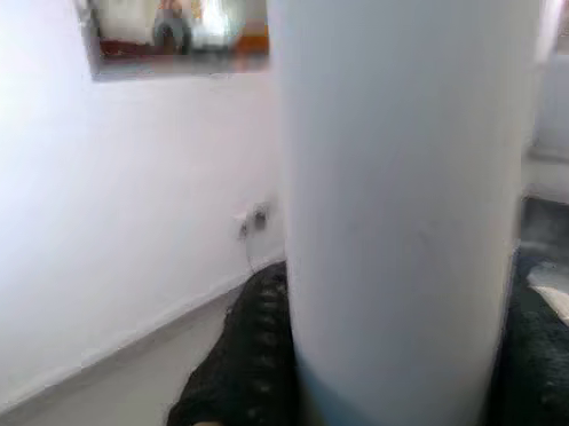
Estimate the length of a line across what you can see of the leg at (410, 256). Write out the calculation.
Real size ≈ 2.9 cm
Opposite edges: (287, 256), (510, 256)
Apparent size = 510 − 287 = 223 px
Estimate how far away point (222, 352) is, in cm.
6.7
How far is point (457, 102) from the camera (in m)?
0.055
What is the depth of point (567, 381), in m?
0.061
